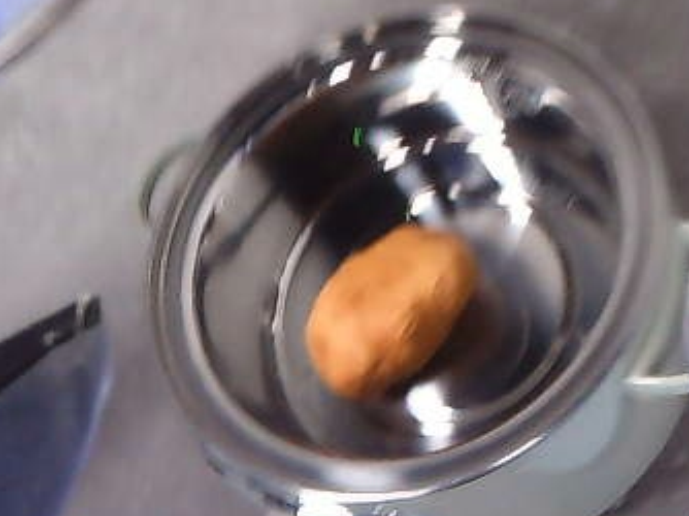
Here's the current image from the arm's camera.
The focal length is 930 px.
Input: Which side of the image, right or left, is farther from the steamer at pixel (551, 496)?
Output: left
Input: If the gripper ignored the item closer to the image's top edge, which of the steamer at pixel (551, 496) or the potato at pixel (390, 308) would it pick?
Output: the steamer
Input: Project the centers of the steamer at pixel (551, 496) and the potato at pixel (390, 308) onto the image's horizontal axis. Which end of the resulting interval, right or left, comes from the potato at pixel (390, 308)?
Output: left
